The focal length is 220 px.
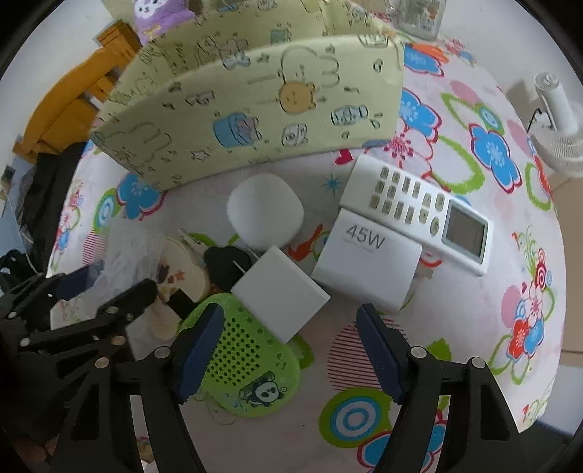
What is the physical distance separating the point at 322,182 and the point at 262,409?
171 millimetres

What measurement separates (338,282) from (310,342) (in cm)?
4.8

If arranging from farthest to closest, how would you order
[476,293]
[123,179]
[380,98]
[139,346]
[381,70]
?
[123,179]
[139,346]
[476,293]
[380,98]
[381,70]

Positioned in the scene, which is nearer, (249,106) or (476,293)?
(249,106)

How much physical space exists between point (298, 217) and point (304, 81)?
8.4 centimetres

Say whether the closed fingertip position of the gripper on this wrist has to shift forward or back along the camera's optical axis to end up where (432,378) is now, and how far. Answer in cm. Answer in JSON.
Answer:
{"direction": "back", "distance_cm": 7.5}

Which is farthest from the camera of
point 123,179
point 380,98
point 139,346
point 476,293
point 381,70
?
point 123,179

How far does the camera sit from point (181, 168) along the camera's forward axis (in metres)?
0.150

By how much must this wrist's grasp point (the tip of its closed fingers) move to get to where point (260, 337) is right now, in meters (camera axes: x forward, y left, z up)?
(0.007, 0.020, -0.021)

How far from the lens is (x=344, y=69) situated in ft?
0.274

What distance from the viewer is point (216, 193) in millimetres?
172

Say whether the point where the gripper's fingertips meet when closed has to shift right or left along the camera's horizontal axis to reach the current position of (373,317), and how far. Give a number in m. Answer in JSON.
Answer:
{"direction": "right", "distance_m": 0.038}

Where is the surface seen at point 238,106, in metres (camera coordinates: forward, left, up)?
(0.101, 0.028, 0.078)

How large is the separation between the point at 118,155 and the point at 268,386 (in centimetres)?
19.5

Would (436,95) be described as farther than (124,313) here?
Yes

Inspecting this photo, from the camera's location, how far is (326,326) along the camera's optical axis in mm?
142

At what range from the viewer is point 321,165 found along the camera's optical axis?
165mm

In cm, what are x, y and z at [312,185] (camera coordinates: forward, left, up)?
(16.2, -1.7, 4.8)

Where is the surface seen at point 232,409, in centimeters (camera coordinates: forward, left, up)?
(12.9, 4.2, -11.7)

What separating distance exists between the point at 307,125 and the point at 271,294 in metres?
0.106

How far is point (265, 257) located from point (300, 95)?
0.095 meters

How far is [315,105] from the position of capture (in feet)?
0.358

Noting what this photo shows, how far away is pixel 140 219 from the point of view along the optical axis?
0.181 m

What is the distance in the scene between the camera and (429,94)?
6.67 inches

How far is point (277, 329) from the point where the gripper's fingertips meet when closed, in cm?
1.4

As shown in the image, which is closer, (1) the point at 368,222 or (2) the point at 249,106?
(2) the point at 249,106

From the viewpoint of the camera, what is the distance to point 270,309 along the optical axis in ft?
0.408
